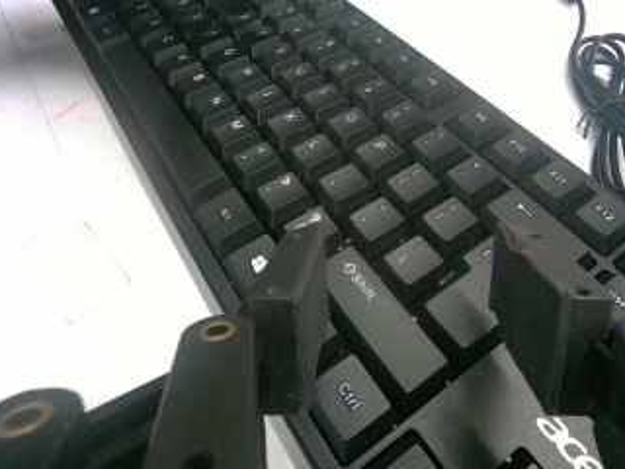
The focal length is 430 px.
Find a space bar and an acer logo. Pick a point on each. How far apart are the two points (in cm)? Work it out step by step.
Space bar: pixel (198, 178), depth: about 15.0 cm
Acer logo: pixel (549, 428), depth: about 10.5 cm
Difference in the image plane: about 12.6 cm
Depth difference = 15.0 - 10.5 = 4.5 cm
Total distance = sqrt(difference in the image plane^2 + depth difference^2) = sqrt(12.6^2 + 4.5^2) = 13.4 cm
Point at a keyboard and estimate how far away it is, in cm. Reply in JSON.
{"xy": [295, 122], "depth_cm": 16.4}
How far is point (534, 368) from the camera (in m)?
0.078
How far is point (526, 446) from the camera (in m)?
0.103
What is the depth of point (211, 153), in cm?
16.4
